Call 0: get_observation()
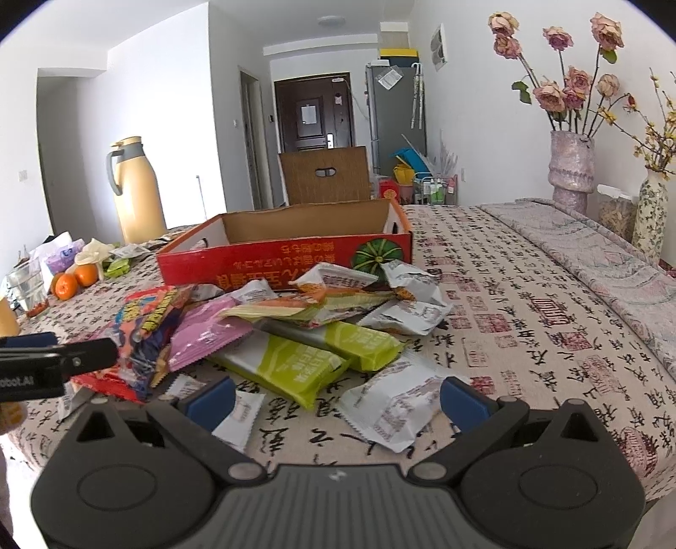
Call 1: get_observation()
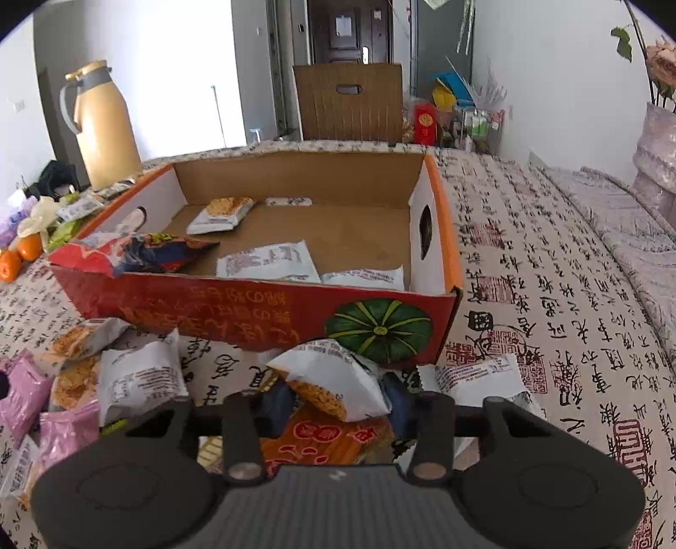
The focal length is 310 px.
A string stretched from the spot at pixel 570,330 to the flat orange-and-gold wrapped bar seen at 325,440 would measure 21.7 centimeters.
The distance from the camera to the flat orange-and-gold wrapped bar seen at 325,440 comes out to 13.6 centimeters.
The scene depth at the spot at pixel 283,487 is 5.1 centimeters.
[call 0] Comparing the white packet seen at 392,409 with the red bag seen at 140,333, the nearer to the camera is the white packet.
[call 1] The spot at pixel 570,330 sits 21.0 centimeters from the camera.
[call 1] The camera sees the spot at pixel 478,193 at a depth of 39.1 centimeters.
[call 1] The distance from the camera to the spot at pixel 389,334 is 16.8 centimeters.
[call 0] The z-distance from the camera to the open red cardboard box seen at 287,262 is 35.5 centimeters.
